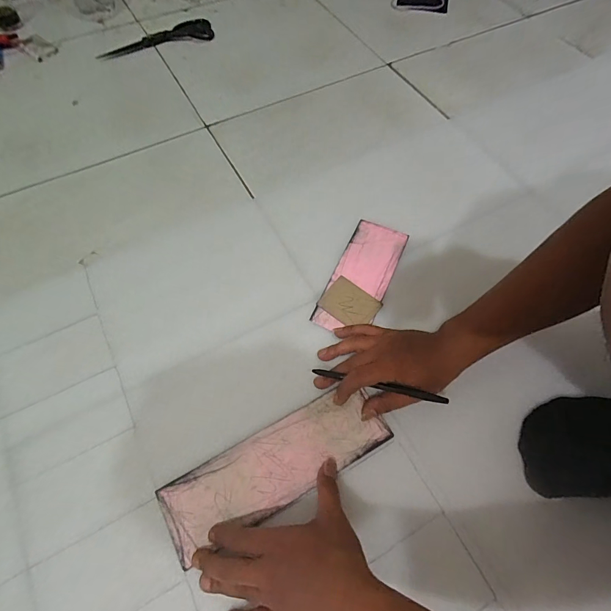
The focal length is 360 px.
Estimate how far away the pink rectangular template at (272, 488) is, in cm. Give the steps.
Edge pixels: (175, 550), (382, 419)
Physical span parallel to the image plane ≈ 26.9 cm
Span in pixels = √((382 − 175)² + (550 − 419)²) = 245 px
Depth = focal length × physical span / span in pixels = 360 × 26.9 / 245 = 39.5 cm
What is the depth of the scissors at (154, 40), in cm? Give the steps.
Edge pixels: (98, 55), (214, 35)
Physical span parallel to the image plane ≈ 24.4 cm
Span in pixels = √((214 − 98)² + (55 − 35)²) = 118 px
Depth = focal length × physical span / span in pixels = 360 × 24.4 / 118 = 74.4 cm
